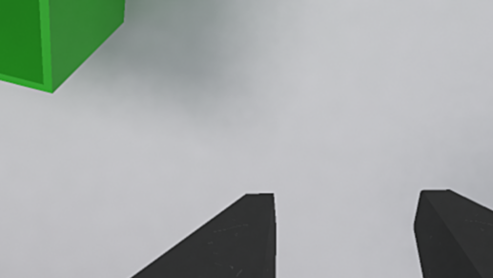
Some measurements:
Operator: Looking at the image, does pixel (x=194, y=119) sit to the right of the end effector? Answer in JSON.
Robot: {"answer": false}
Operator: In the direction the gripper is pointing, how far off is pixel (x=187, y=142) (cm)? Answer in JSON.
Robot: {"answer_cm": 16.8}
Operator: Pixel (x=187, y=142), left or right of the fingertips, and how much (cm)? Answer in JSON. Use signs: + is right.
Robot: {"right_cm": -8.6}
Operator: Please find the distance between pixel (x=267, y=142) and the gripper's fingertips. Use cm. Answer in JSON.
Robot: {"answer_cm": 19.6}
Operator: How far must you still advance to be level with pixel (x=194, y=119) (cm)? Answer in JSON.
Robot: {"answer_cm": 16.9}
